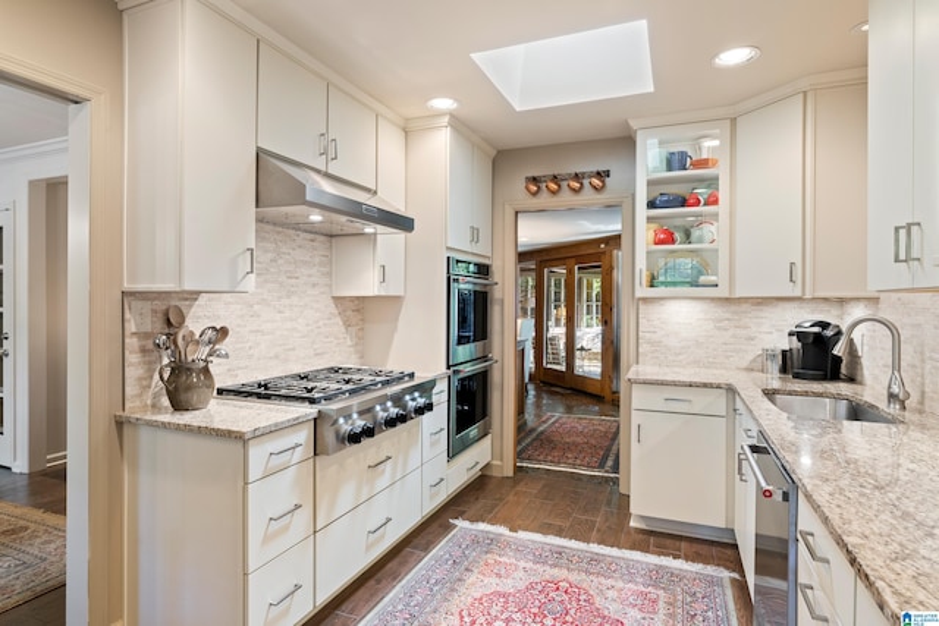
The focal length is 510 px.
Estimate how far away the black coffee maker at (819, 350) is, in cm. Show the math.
Edges: (815, 319), (815, 380)
Real size: about 33.0 cm
Apparent size = 380 - 319 = 61 px
Depth = focal length * real size / apparent size = 510 * 33.0 / 61 = 275.9 cm
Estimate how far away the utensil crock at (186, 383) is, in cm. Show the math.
Edges: (159, 380), (214, 380)
Real size: about 21.6 cm
Apparent size = 214 - 159 = 55 px
Depth = focal length * real size / apparent size = 510 * 21.6 / 55 = 200.3 cm
